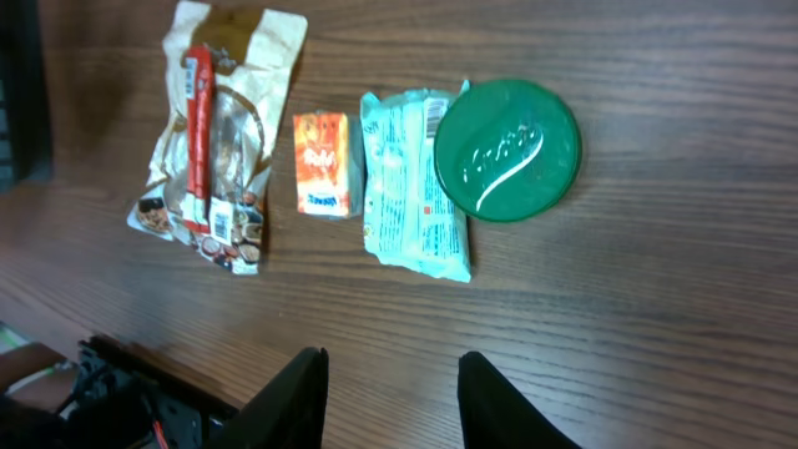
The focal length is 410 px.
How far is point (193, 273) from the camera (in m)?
0.427
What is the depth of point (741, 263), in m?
0.213
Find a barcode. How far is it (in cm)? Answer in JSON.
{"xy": [190, 60], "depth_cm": 33.7}
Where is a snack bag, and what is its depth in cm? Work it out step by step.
Pixel: (414, 222)
Opposite edges: (405, 93), (418, 271)
Size in the image = √((418 − 405)² + (271 − 93)²) = 178 px
True size ≈ 12.3 cm
Depth = focal length × true size ÷ size in the image = 410 × 12.3 ÷ 178 = 28.3 cm
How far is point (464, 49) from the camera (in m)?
0.265
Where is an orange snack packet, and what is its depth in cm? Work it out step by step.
Pixel: (328, 142)
Opposite edges: (327, 112), (331, 217)
Size in the image = √((331 − 327)² + (217 − 112)²) = 105 px
True size ≈ 7.6 cm
Depth = focal length × true size ÷ size in the image = 410 × 7.6 ÷ 105 = 29.7 cm
